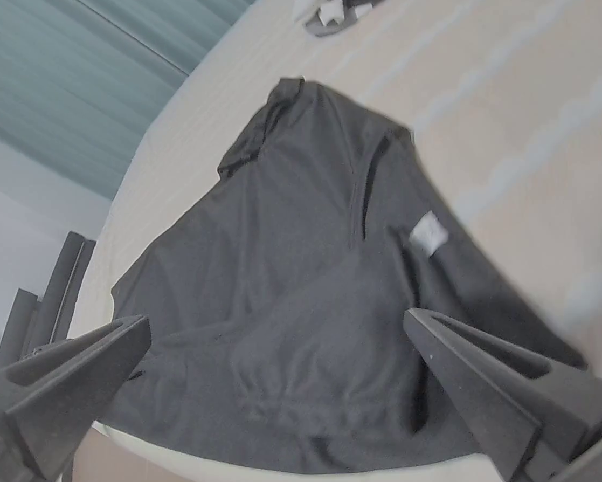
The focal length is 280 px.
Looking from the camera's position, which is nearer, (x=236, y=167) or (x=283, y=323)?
(x=283, y=323)

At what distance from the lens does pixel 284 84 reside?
0.330 m

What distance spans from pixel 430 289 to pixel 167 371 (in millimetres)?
288

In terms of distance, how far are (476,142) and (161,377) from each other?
374 millimetres

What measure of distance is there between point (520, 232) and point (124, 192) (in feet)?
4.078

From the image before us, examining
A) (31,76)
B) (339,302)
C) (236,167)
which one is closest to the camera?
(339,302)

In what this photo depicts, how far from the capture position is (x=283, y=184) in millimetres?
273

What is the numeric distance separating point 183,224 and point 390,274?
33.8cm

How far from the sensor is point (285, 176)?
0.906 feet

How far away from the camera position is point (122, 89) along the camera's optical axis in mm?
1474

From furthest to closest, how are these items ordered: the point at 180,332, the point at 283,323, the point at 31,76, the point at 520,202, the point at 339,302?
the point at 31,76 → the point at 180,332 → the point at 283,323 → the point at 339,302 → the point at 520,202

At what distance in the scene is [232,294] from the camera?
0.265 metres

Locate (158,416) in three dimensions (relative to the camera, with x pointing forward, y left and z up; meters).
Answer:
(0.272, 0.150, -0.203)

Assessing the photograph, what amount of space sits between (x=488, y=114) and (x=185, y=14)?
5.663 ft

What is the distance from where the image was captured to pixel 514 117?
0.139 meters

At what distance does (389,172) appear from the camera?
193mm

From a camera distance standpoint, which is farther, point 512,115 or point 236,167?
point 236,167

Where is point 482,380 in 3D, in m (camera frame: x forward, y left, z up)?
(0.061, -0.044, -0.035)

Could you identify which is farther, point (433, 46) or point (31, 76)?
point (31, 76)

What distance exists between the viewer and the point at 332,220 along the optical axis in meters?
0.216

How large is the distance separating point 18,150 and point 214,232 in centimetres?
282.0

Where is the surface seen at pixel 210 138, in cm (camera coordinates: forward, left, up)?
(49.5, 17.5, 19.4)

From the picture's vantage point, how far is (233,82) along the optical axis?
1.802 feet
